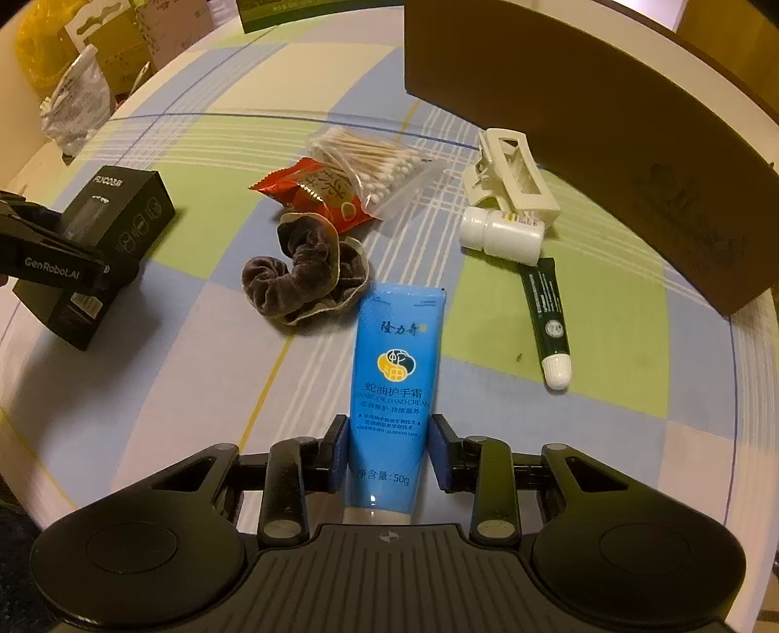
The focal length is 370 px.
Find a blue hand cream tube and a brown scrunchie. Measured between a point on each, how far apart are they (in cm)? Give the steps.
Blue hand cream tube: at (398, 324), depth ≈ 15.6 cm
Brown scrunchie: at (277, 291), depth ≈ 17.1 cm
Offset in the image plane ≈ 6.1 cm
Depth offset = 17.1 − 15.6 = 1.5 cm
Distance = √(offset in the image plane² + depth offset²) = √(6.1² + 1.5²) = 6.3 cm
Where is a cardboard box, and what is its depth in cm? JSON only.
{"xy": [134, 210], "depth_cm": 19.3}
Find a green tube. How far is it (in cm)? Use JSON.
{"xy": [542, 293], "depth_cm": 18.9}
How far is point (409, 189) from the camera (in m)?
0.229
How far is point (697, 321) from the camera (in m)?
0.191
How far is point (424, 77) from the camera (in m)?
0.254
